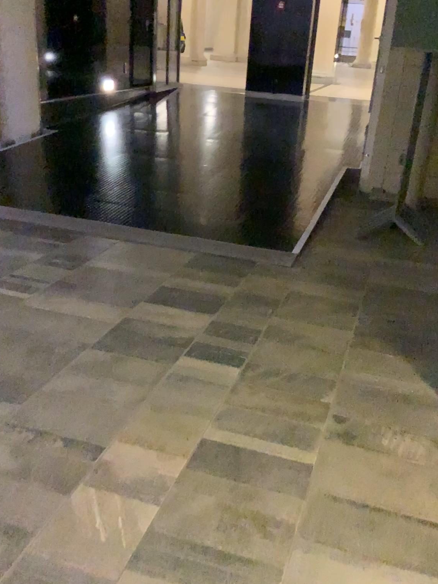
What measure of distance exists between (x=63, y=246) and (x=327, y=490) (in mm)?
2904

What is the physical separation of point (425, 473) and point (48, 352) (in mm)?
1787

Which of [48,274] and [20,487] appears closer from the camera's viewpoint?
[20,487]

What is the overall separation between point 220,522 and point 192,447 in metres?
0.41

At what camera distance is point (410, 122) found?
4.78 metres

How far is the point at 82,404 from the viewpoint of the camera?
2.58 m

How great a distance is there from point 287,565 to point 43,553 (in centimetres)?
74

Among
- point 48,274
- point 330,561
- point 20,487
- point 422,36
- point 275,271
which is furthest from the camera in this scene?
point 422,36

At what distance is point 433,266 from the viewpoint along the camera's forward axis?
14.2 ft

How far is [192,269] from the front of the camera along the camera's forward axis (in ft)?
13.5

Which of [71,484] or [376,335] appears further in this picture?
[376,335]

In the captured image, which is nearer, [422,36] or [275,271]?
[275,271]

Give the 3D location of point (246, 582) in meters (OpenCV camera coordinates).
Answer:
(0.08, 0.85, 1.78)

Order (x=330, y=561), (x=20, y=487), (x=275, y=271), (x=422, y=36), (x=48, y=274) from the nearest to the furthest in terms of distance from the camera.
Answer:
1. (x=330, y=561)
2. (x=20, y=487)
3. (x=48, y=274)
4. (x=275, y=271)
5. (x=422, y=36)

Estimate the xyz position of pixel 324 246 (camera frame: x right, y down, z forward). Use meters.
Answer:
(0.81, -0.35, 4.71)

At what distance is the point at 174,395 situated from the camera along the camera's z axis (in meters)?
2.67

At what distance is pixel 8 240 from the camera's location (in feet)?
14.7

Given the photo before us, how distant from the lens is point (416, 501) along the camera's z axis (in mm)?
2127

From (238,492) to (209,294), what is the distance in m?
1.76

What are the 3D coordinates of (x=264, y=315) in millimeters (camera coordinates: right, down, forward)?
(260, 133, 3519)

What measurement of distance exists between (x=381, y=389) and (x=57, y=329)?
167 cm

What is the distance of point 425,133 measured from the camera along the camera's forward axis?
4714mm

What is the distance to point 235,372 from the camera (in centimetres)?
289
